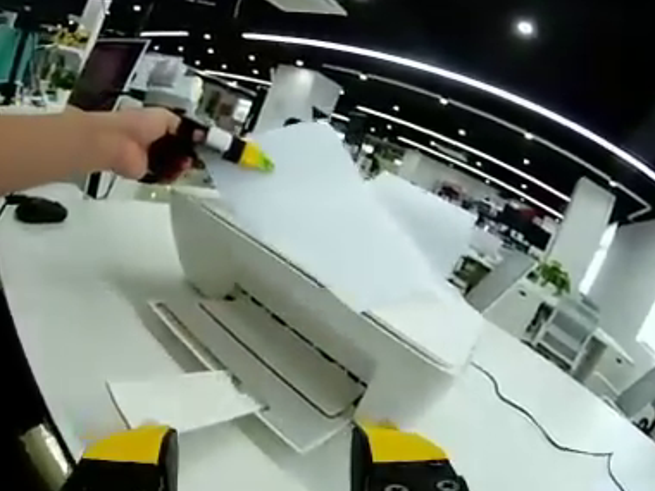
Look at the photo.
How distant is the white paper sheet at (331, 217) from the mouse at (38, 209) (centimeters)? Roughly 48.9 centimeters.
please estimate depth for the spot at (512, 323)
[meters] About 3.306 meters from the camera.
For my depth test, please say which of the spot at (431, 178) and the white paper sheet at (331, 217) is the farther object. The farther one is the spot at (431, 178).
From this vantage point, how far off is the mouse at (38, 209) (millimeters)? 468 millimeters from the camera.
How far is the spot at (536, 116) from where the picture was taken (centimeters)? The depth is 438.7 centimeters.
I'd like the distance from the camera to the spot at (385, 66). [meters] About 4.854 meters from the camera.
